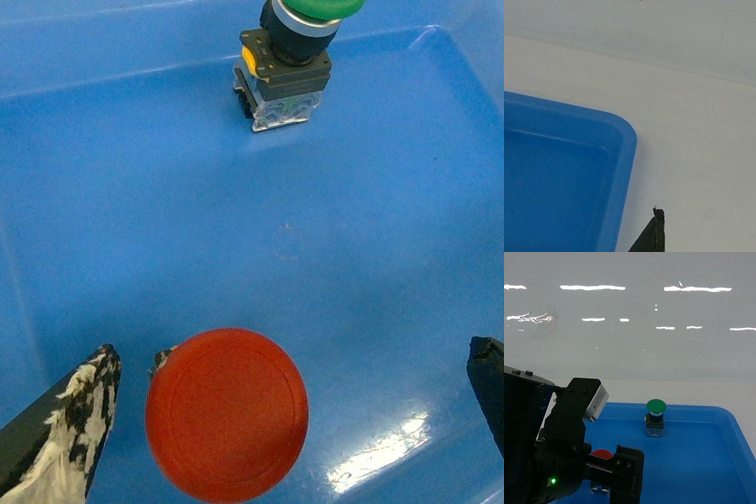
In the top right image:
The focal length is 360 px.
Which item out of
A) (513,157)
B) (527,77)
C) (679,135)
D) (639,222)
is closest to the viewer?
(639,222)

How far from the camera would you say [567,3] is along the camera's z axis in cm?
51.2

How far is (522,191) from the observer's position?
32.3 cm

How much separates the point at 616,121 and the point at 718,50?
23.3cm

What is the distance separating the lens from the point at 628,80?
0.478m

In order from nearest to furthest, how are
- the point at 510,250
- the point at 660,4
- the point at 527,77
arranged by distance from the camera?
the point at 510,250 < the point at 527,77 < the point at 660,4

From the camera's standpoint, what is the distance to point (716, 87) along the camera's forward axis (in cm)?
49.4

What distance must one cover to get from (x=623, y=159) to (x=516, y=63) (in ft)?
0.724

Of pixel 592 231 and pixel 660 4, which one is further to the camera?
pixel 660 4

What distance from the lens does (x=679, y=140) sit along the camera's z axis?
40.1cm

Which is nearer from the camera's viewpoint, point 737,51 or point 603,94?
point 603,94

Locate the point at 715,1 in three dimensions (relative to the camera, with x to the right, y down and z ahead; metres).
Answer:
(0.116, -0.169, 0.485)

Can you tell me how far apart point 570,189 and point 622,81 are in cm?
18.9

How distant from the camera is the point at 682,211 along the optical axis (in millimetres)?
329

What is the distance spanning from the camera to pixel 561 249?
0.941 feet

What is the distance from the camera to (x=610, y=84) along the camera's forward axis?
1.518 feet

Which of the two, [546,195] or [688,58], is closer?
[546,195]

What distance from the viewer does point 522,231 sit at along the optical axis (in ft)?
0.968

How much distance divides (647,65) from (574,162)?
210 millimetres

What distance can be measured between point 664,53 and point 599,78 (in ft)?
0.376

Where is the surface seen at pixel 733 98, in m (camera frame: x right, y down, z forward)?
(0.142, -0.038, 0.480)

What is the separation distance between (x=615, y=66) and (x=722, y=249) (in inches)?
11.28

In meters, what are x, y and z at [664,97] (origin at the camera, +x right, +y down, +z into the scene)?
(0.045, -0.036, 0.459)
